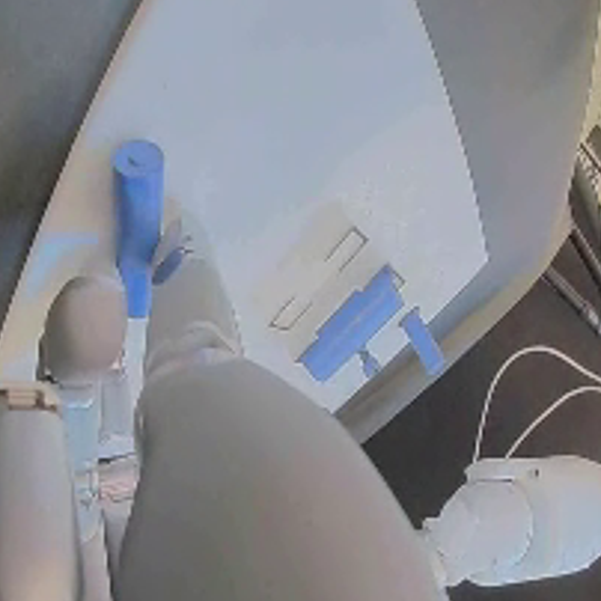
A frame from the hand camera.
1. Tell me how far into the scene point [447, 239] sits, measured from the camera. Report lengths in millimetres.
294
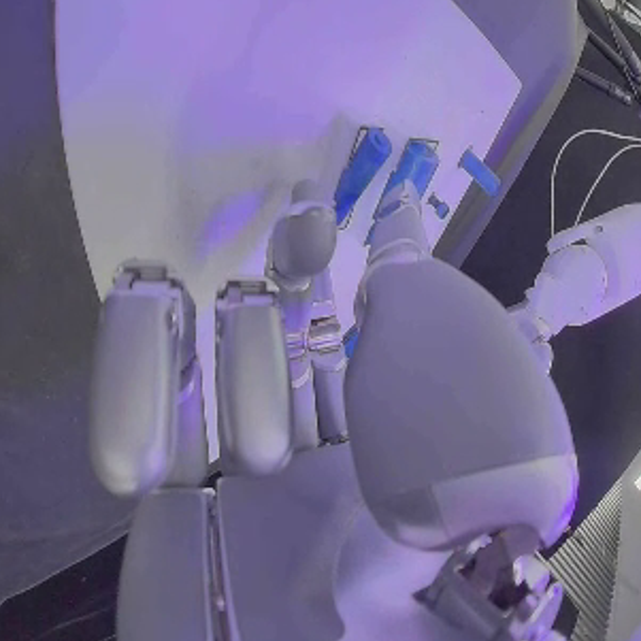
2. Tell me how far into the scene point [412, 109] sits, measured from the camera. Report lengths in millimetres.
148
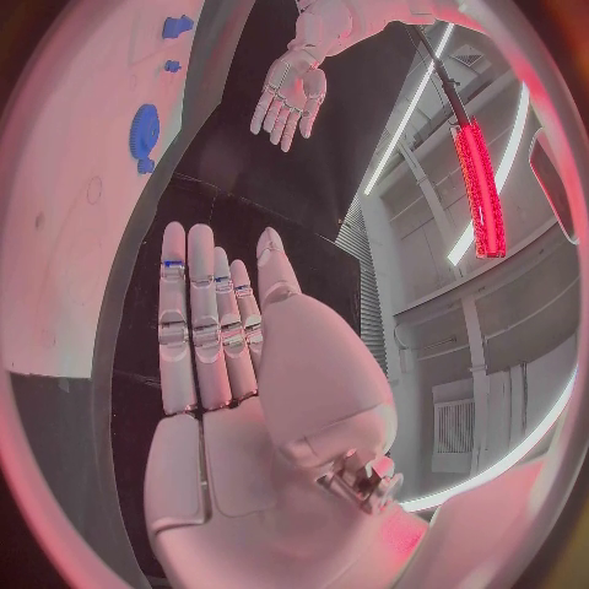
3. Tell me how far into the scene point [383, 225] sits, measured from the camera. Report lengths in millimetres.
2241
